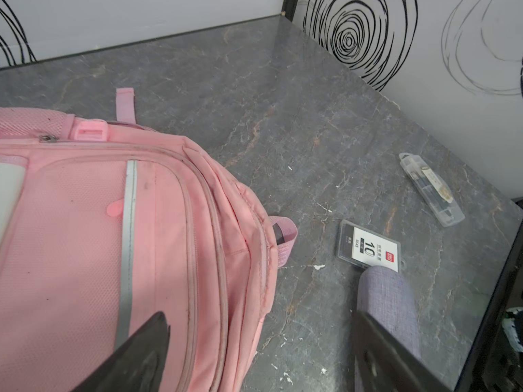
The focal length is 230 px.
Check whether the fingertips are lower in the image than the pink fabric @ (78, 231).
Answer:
Yes
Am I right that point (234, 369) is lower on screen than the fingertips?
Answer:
Yes
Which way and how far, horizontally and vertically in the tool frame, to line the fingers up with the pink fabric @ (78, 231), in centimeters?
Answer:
Left 16.4 cm, then down 3.5 cm
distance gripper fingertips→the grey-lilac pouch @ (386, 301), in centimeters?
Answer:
22.3 cm
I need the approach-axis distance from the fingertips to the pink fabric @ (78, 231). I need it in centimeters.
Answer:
11.0 cm
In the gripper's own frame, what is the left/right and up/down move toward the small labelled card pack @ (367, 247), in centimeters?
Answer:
Right 14.9 cm, then down 11.8 cm
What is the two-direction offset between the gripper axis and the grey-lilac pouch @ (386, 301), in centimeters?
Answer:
Right 14.2 cm, then down 13.0 cm
